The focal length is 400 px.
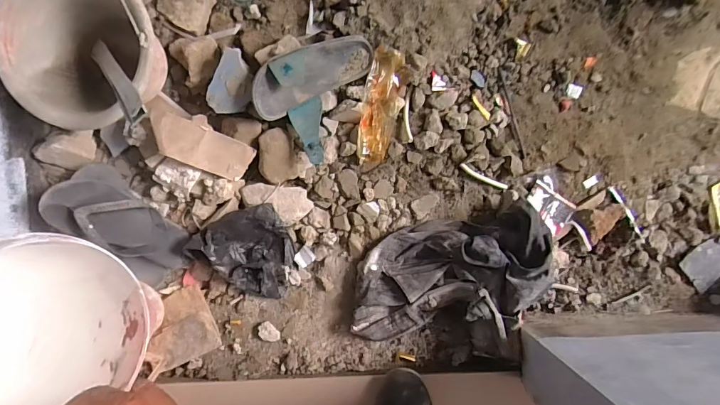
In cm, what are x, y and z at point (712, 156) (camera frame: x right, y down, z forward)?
(65.3, -8.5, 74.7)

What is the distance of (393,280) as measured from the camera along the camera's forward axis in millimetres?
762

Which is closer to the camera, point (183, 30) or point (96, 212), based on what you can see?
point (96, 212)

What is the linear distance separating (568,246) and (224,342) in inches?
28.11

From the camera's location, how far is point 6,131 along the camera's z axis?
0.70m

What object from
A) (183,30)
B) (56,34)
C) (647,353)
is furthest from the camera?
(183,30)

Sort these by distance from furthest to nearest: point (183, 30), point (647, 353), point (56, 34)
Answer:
point (183, 30) > point (56, 34) > point (647, 353)

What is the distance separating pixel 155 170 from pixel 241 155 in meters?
0.16

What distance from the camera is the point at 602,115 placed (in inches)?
30.41

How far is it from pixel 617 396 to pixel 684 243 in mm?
439

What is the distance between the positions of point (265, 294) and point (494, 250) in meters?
0.44

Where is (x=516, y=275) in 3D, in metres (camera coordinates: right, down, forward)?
(0.271, 0.126, 0.697)

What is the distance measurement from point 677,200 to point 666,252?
0.10 metres

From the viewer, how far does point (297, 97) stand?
0.76 m

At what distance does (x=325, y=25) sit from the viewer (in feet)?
2.58

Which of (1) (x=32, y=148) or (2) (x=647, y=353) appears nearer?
(2) (x=647, y=353)

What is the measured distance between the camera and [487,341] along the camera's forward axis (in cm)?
73.7

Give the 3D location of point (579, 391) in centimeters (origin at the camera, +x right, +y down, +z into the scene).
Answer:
(29.4, 25.3, 54.0)

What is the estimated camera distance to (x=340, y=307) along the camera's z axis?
802mm

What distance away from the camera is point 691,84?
744mm

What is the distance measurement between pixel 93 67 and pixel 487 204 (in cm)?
79.6

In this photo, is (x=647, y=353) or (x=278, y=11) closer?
(x=647, y=353)

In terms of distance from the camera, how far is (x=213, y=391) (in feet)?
2.55
